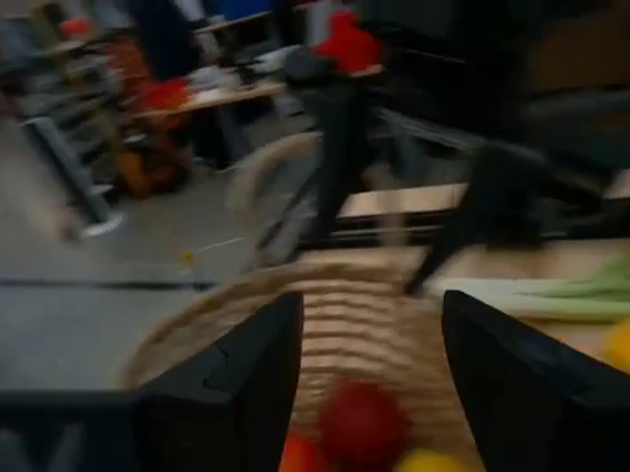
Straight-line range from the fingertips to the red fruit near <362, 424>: 10 in.
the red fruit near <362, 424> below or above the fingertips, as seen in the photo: Below.
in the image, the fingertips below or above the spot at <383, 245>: Below.
